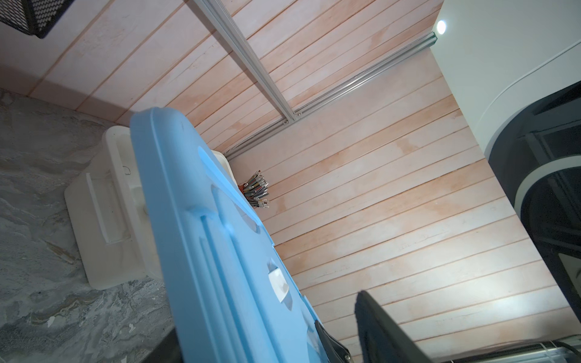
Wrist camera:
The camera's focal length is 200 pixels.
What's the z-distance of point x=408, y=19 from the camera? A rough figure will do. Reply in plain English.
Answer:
Point x=408, y=19 appears at a camera distance of 0.64 m.
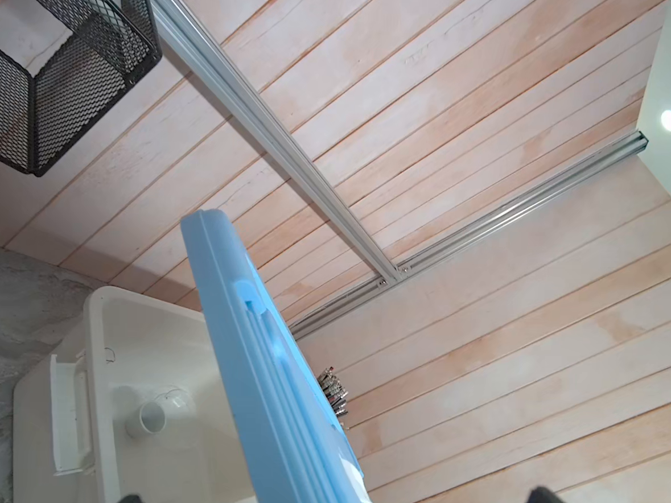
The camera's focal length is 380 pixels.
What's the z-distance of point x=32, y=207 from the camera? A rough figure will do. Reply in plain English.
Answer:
Point x=32, y=207 appears at a camera distance of 0.48 m.
